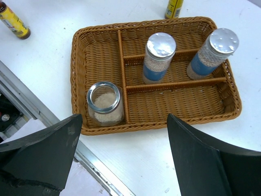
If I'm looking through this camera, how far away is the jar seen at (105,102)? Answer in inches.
About 13.1 inches.
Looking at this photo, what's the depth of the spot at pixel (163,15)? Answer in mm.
524 millimeters, roughly.
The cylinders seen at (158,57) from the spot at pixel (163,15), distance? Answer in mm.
I get 299 millimeters.
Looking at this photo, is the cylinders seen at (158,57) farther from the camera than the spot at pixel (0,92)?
No.
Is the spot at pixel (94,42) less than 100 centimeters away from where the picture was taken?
Yes.
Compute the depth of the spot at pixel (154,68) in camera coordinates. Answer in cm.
Around 34.8 centimeters.
